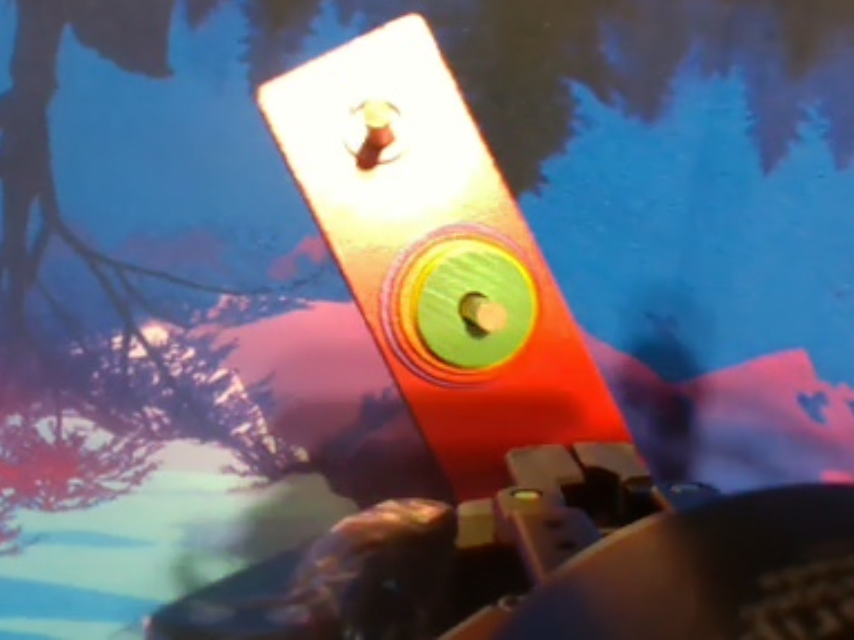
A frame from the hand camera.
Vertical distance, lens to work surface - 32.6 cm
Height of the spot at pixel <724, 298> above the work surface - 0.0 cm
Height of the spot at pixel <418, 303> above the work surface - 4.4 cm
